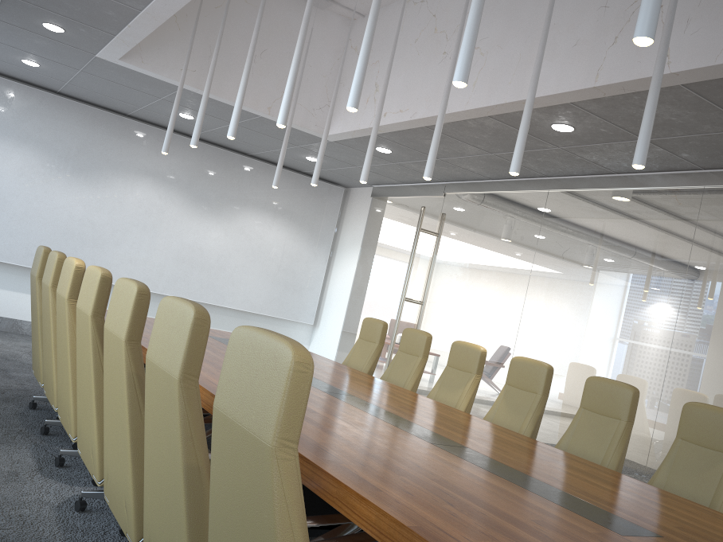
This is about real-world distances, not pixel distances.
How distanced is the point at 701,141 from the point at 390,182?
5782mm

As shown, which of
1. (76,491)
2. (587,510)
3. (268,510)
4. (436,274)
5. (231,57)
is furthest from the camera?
(436,274)

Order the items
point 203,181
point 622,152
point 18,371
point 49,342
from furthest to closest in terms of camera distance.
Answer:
point 203,181 → point 18,371 → point 622,152 → point 49,342

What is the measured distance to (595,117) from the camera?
5.96m

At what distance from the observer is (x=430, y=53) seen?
725cm

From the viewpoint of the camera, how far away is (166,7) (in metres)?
5.63

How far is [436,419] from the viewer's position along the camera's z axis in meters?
4.68

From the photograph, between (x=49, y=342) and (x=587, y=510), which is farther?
(x=49, y=342)

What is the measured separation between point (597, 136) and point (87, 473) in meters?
5.07

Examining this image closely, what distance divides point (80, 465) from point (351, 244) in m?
7.69

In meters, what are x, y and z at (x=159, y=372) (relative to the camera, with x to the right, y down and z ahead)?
(-0.74, 0.37, 2.57)

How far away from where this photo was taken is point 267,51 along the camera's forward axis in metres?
8.39

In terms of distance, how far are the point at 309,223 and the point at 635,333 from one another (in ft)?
21.2

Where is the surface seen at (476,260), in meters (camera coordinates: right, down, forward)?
(1.51, -0.14, 9.28)

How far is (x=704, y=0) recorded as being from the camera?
462cm

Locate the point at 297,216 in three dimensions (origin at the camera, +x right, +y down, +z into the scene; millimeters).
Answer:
(-1097, -926, 12071)

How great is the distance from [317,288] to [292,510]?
35.0 feet

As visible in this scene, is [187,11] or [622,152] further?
[187,11]

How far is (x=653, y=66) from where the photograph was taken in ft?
15.9

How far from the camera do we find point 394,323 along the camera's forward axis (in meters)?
10.5

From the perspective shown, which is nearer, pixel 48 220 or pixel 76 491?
pixel 76 491

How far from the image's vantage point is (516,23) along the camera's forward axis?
6188 millimetres

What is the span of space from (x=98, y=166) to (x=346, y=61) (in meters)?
4.13
